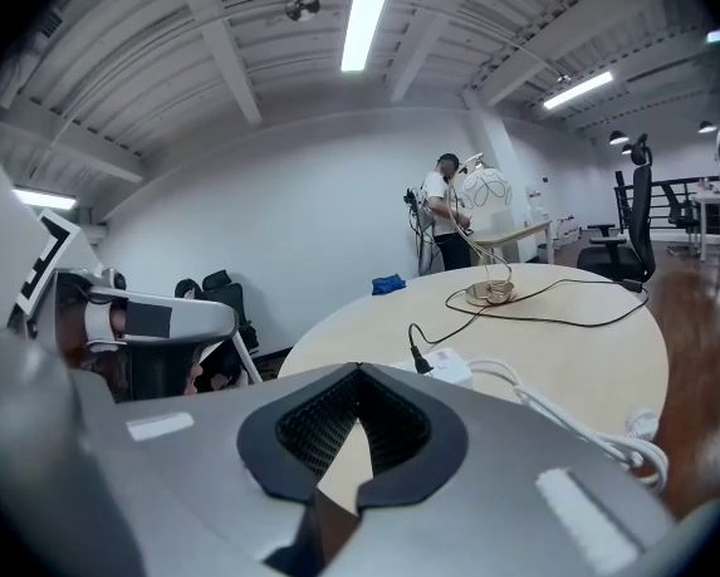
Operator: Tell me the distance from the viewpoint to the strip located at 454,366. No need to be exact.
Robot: about 26 cm
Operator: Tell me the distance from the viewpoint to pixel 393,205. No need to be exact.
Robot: about 188 cm
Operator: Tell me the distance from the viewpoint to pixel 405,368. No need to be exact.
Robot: about 30 cm
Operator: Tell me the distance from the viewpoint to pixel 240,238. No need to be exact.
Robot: about 170 cm
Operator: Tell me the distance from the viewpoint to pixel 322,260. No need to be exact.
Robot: about 188 cm
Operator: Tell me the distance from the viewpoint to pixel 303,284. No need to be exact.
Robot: about 190 cm
